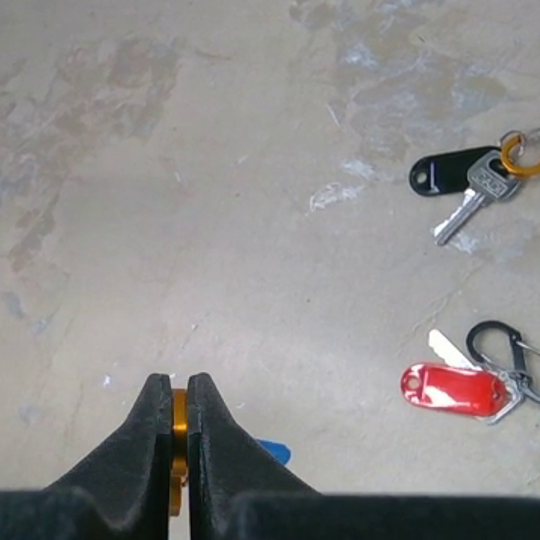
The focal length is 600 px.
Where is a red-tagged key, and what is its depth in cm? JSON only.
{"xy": [475, 392], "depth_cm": 28.4}
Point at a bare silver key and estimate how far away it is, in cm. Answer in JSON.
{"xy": [489, 186], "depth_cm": 29.7}
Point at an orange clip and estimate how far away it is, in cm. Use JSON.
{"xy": [513, 141], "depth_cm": 29.1}
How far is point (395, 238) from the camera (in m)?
0.324
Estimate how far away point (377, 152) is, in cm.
33.9
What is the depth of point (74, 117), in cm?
49.2
